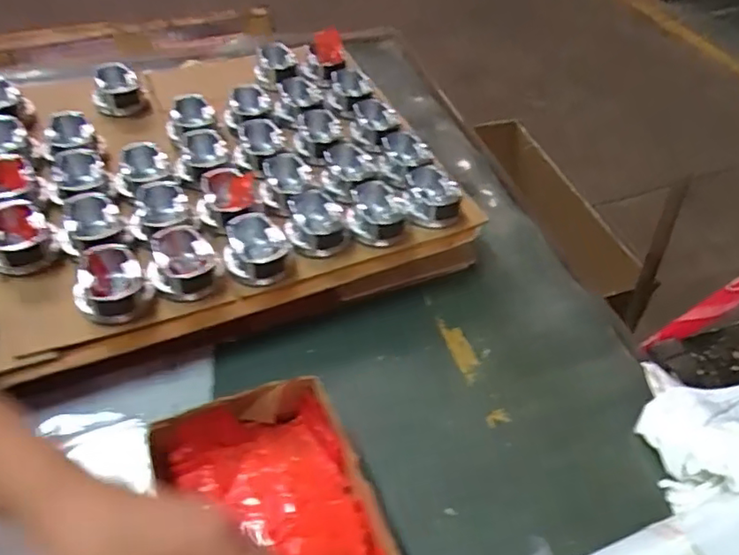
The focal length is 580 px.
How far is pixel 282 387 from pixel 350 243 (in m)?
0.21

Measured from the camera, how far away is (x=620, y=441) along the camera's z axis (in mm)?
587

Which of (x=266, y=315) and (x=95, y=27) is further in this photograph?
(x=95, y=27)

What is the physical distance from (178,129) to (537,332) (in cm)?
50.9

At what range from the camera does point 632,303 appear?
1.07 meters

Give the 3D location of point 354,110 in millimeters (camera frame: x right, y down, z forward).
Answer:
(-21, -229, 797)

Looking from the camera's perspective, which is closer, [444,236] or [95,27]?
[444,236]

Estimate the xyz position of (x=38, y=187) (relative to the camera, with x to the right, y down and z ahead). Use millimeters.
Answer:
(-369, -100, 649)

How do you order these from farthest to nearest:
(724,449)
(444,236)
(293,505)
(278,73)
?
(278,73)
(444,236)
(724,449)
(293,505)

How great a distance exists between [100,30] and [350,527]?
2.09 m

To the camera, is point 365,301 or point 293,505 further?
point 365,301

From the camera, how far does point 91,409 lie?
574mm

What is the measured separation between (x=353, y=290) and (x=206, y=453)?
25.0 centimetres

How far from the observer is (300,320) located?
65.4 cm

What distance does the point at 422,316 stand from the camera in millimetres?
682

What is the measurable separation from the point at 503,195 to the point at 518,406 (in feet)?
1.16

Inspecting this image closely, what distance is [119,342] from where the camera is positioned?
0.57m

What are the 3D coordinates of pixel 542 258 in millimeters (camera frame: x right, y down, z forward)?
(225, -25, 758)

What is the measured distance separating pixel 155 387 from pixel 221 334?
8.5cm

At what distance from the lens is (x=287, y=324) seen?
65.0 cm

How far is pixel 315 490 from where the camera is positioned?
49.0 cm

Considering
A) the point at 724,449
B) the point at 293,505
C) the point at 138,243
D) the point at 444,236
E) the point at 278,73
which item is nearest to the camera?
the point at 293,505

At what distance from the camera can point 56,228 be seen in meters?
0.62
